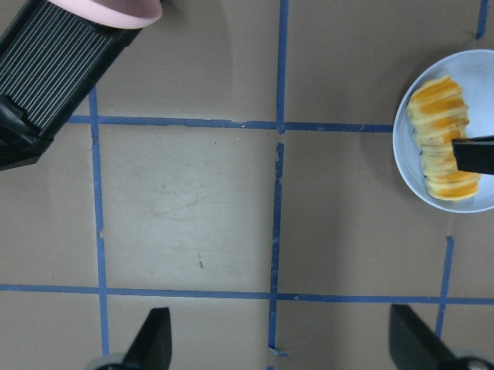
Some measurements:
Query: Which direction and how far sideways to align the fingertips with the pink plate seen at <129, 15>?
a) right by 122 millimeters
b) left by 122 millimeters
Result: b
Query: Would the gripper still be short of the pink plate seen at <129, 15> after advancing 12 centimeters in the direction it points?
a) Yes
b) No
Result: a
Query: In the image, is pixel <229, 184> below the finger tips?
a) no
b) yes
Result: a
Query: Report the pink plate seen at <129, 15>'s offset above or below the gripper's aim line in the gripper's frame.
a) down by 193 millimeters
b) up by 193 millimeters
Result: b
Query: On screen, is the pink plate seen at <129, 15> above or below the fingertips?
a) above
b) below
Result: a
